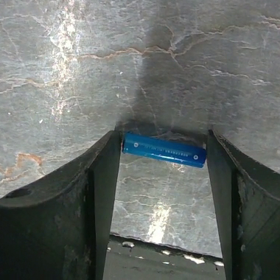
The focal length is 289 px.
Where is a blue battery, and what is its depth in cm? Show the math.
Position in the image: (164, 149)
Edges: (122, 141), (205, 158)
Size in pixels = √((205 - 122)² + (158 - 141)²) = 85 px
Real size ≈ 4.3 cm
Depth = focal length · real size / size in pixels = 289 · 4.3 / 85 = 14.6 cm
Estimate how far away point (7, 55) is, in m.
0.140
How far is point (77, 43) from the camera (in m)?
0.138
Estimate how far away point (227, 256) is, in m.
0.107
